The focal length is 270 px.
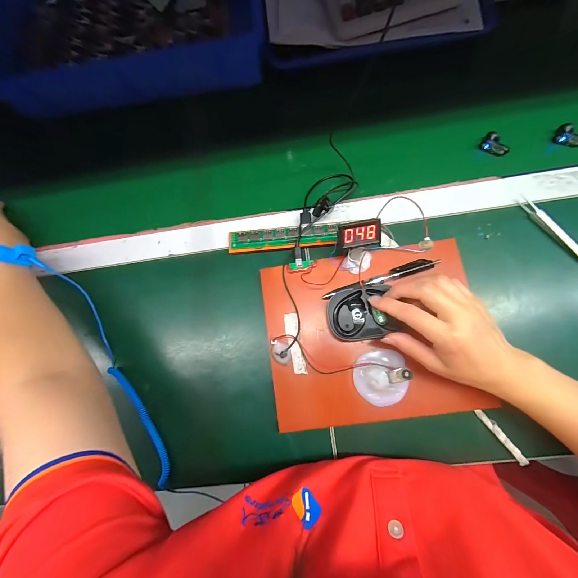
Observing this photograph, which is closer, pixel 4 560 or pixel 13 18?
pixel 4 560

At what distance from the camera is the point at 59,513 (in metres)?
0.180

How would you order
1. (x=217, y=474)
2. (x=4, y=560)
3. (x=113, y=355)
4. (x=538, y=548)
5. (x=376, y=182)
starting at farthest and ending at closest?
1. (x=376, y=182)
2. (x=113, y=355)
3. (x=217, y=474)
4. (x=538, y=548)
5. (x=4, y=560)

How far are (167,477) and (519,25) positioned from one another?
849mm

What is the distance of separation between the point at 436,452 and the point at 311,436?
5.75 inches

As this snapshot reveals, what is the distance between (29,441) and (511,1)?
832 millimetres

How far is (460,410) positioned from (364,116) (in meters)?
0.491

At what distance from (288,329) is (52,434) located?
0.243m

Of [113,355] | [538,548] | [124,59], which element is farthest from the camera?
[124,59]

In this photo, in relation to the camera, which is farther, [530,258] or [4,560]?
[530,258]

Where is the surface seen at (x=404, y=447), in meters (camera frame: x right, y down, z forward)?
(0.138, 0.189, 0.320)

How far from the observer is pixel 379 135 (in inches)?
20.11

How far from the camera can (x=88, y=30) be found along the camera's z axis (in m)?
0.444

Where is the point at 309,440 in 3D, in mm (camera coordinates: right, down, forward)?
(25, 184, 326)

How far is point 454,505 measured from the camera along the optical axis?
222 mm

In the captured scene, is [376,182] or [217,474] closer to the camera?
[217,474]

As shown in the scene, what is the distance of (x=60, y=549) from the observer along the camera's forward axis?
0.167 meters

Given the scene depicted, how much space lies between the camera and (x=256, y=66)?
0.405 m

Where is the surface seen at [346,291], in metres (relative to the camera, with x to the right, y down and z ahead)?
(0.067, 0.003, 0.313)

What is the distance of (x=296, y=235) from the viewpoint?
354mm

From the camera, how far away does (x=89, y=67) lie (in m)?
0.429

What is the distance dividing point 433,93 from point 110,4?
1.843ft

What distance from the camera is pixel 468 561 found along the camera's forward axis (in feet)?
0.607
